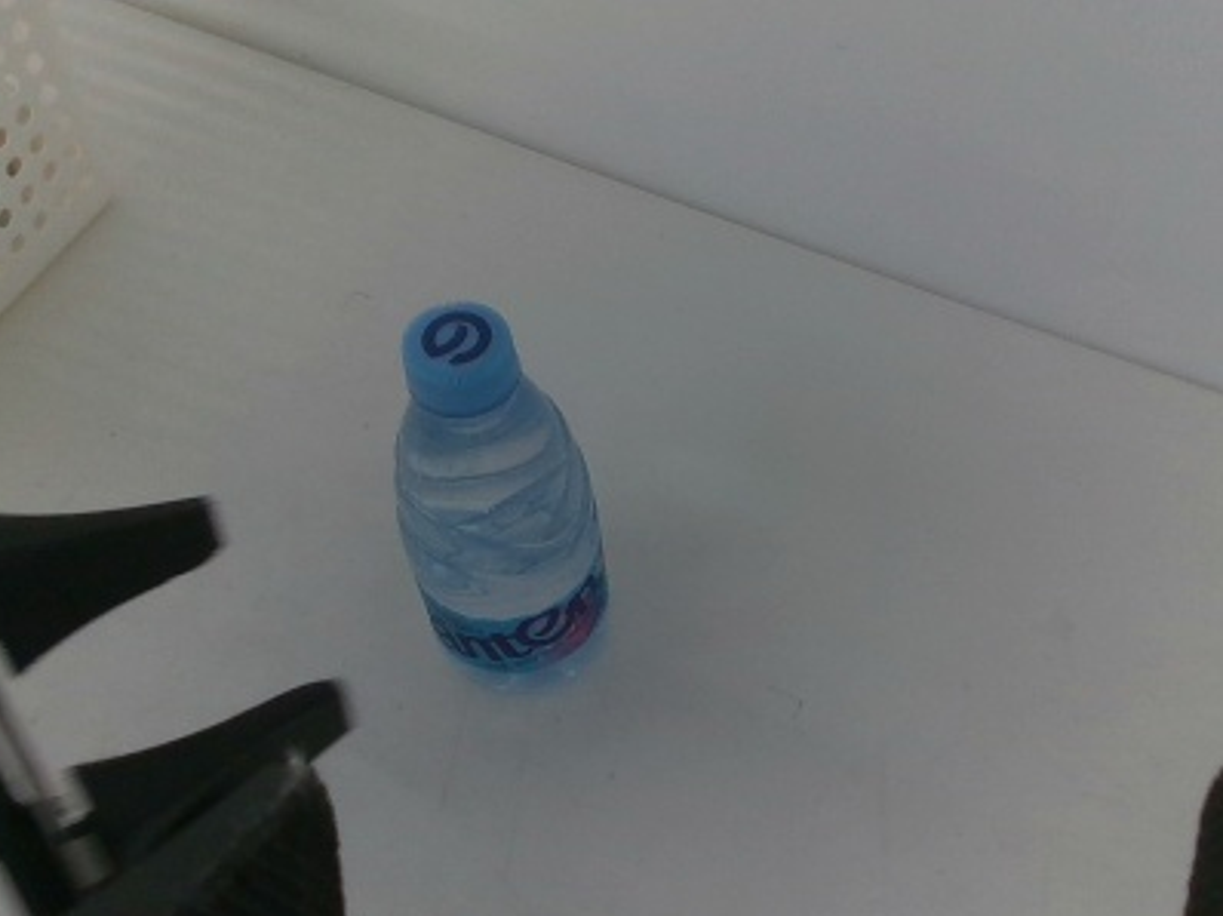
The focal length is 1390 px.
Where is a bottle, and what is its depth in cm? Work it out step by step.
Position in the image: (499, 517)
Opposite edges: (397, 509), (586, 467)
Apparent span = sqrt((586 - 397)**2 + (509 - 467)**2) = 194 px
Real span ~ 6.1 cm
Depth = focal length * real span / apparent span = 1390 * 6.1 / 194 = 43.7 cm
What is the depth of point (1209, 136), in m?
0.515
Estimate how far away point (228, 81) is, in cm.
70.0
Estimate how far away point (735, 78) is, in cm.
60.4
